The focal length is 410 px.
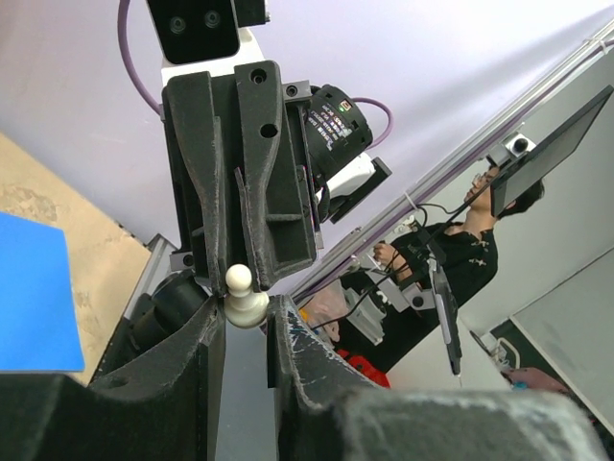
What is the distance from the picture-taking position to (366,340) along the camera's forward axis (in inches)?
63.17

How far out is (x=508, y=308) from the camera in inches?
118.83

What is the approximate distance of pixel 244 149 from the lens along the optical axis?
175 mm

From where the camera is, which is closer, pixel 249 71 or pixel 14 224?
pixel 249 71

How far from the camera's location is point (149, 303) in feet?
2.095

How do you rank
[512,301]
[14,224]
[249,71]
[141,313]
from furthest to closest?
1. [512,301]
2. [141,313]
3. [14,224]
4. [249,71]

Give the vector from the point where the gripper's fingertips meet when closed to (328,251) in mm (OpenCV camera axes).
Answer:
(63, 18, 739)

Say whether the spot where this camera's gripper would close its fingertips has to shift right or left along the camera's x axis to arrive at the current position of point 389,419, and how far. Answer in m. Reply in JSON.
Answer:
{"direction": "right", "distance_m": 0.026}

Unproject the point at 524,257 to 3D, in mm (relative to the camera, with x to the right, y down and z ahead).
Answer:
(1428, 182, 2829)

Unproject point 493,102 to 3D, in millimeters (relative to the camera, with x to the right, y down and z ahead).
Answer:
(343, -237, 789)

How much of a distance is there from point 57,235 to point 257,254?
1.848 ft

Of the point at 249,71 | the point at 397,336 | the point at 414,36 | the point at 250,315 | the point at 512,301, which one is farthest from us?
the point at 512,301

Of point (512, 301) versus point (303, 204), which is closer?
point (303, 204)

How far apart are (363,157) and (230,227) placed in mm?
386

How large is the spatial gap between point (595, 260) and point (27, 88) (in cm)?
332.8

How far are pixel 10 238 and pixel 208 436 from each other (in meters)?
0.560

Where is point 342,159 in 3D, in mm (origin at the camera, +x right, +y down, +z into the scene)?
(23, -48, 287)

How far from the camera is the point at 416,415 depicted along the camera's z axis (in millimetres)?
32

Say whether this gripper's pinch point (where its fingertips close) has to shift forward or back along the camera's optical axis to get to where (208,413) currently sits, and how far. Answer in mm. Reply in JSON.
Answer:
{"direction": "back", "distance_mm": 65}

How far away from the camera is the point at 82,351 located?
19.44 inches

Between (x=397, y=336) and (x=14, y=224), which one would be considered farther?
(x=397, y=336)

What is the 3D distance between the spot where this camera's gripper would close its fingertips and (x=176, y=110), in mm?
101

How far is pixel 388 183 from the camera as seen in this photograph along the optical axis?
0.839 metres

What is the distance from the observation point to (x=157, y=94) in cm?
71.0

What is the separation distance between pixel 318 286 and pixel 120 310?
41.6 cm

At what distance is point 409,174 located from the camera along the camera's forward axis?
834 millimetres

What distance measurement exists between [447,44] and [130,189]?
0.634 m
